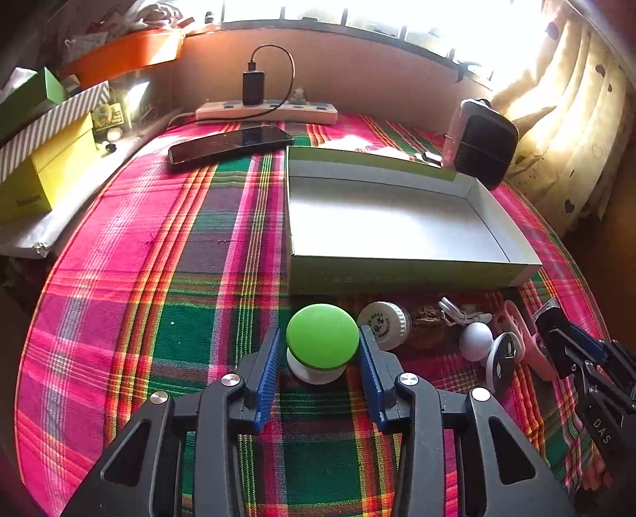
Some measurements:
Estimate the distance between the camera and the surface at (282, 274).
The surface at (282, 274) sits about 16.1 centimetres away.

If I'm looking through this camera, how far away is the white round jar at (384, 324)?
It's 12.1 centimetres away.

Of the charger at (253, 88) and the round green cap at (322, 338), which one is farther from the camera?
The charger, it's more distant.

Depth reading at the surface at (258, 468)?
I'd estimate 8.7 centimetres.

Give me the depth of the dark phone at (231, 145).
Looks like 25.5 centimetres.

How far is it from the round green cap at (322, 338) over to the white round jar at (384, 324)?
Straight line: 3.6 centimetres.

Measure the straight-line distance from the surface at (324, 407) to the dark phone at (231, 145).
About 28.4 centimetres apart.

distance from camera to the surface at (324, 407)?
Approximately 11.3 centimetres.

